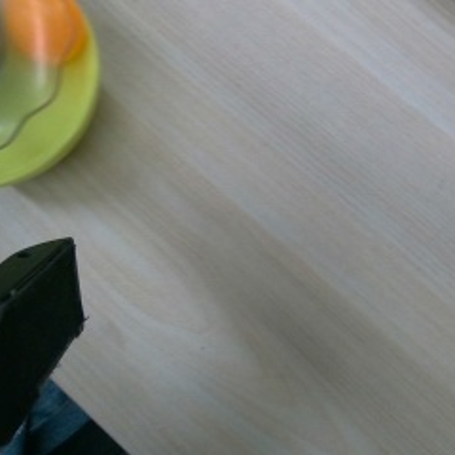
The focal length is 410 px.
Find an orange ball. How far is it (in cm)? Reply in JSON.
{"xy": [44, 23], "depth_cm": 13.5}
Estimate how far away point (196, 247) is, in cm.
17.5
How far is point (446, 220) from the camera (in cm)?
17.0
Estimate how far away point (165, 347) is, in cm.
17.3
